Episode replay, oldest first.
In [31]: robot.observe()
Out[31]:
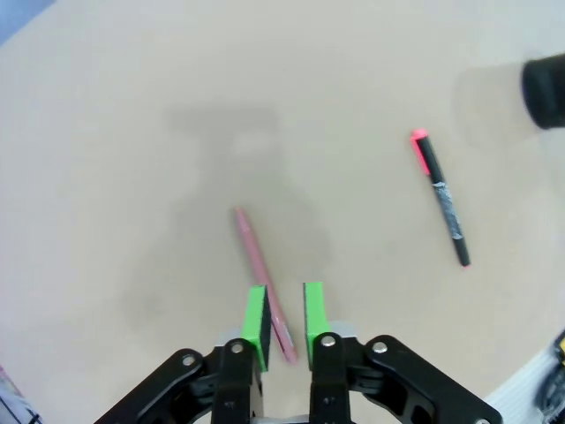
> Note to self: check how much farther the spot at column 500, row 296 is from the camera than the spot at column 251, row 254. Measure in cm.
4.4
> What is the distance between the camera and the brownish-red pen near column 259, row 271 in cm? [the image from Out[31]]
24.7
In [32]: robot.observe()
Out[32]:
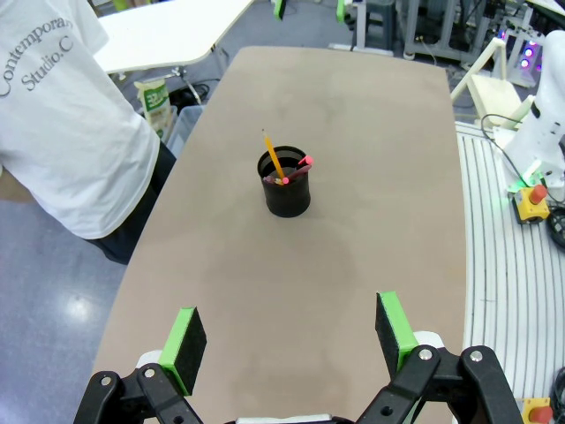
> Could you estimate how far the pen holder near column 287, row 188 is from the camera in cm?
49.7
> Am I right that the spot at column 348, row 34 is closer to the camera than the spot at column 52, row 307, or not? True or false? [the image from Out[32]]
False
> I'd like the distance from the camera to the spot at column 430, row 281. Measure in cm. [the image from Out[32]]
49.0
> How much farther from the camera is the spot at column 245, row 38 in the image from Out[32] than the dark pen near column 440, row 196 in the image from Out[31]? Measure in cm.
240.1
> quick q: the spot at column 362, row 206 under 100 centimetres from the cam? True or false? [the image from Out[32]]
True
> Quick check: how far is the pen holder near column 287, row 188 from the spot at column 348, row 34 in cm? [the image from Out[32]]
267.1
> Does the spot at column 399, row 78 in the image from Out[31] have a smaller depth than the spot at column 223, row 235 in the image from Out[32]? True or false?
True
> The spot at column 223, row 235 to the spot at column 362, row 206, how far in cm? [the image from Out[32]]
25.7
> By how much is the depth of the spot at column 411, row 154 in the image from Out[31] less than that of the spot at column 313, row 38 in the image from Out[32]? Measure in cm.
230.3
